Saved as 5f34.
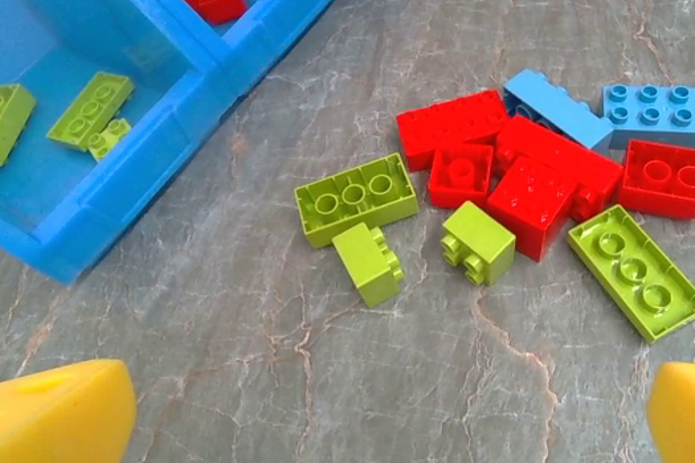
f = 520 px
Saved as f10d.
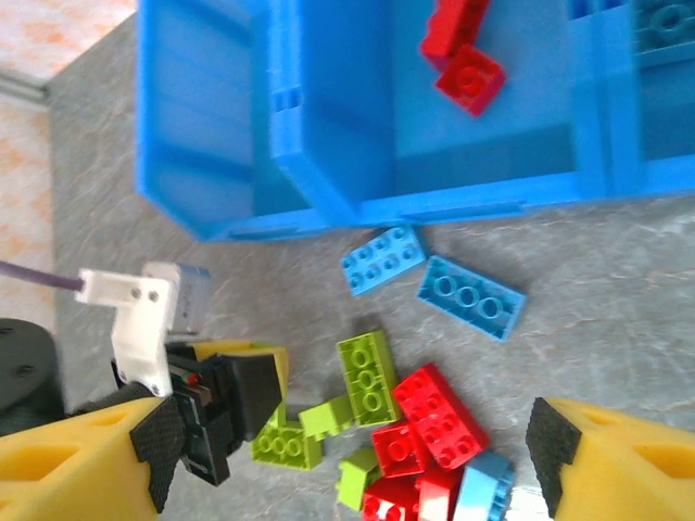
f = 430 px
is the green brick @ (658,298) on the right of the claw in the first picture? yes
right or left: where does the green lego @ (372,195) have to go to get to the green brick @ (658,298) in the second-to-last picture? right
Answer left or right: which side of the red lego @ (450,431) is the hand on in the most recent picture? left
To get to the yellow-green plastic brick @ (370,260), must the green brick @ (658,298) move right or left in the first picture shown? left
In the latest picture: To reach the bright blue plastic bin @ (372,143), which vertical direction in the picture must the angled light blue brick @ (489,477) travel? up
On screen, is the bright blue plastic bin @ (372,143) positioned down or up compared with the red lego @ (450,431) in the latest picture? up
